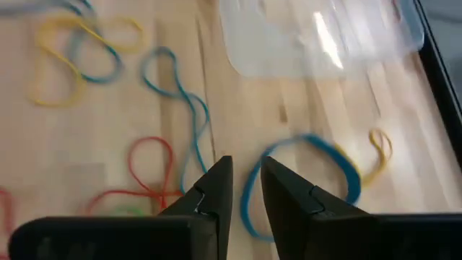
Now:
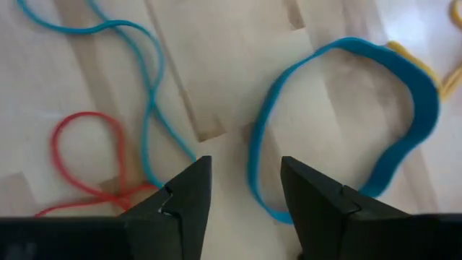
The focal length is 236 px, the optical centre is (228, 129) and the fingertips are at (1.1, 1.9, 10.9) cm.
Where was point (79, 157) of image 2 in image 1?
[143, 163]
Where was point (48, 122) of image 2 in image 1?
[131, 137]
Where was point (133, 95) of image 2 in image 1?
[185, 136]
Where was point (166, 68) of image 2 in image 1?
[207, 126]
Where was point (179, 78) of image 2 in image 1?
[212, 133]
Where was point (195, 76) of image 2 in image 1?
[222, 135]
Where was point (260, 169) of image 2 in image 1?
[250, 202]
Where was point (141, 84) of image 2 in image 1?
[190, 131]
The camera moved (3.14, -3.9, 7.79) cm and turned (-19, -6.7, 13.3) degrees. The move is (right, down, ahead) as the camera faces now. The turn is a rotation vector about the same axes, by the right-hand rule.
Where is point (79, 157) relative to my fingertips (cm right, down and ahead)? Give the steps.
Match in image 1: (143, 163)
Lens distortion: small
With the camera's turn undone = (143, 163) rotated by (19, 6.7, -13.3) degrees = (174, 100)
Shift in x = 174 - 79 = 95 px
Pixels from centre = 174 - 228 = -54 px
Depth = (focal length * move right - pixels from centre * move ahead) / shift = (236 * 3.14 - (-54) * 7.79) / 95 = (741.04 - (-420.66)) / 95 = 1161.7 / 95 = 12.2 cm
Right of the camera = (x - centre x) * depth / focal length = (79 - 228) * 12.2 / 236 = -7.7 cm
Down from the camera = (y - centre y) * depth / focal length = (157 - 129) * 12.2 / 236 = 1.4 cm
Offset = (right, down, depth) - fingertips = (-7.7, 1.4, 12.2) - (1.1, 1.9, 10.9) = (-8.8, -0.5, 1.3) cm
Would the fingertips close on that exact spot? no
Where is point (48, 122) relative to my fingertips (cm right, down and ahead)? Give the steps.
Match in image 1: (131, 137)
Lens distortion: small
With the camera's turn undone = (131, 137) rotated by (19, 6.7, -13.3) degrees = (155, 78)
Shift in x = 155 - 48 = 107 px
Pixels from centre = 155 - 228 = -73 px
Depth = (focal length * move right - pixels from centre * move ahead) / shift = (236 * 3.14 - (-73) * 7.79) / 107 = (741.04 - (-568.67)) / 107 = 1309.71 / 107 = 12.2 cm
Right of the camera = (x - centre x) * depth / focal length = (48 - 228) * 12.2 / 236 = -9.3 cm
Down from the camera = (y - centre y) * depth / focal length = (122 - 129) * 12.2 / 236 = -0.4 cm
Offset = (right, down, depth) - fingertips = (-9.3, -0.4, 12.2) - (1.1, 1.9, 10.9) = (-10.4, -2.3, 1.3) cm
Would the fingertips close on that exact spot? no
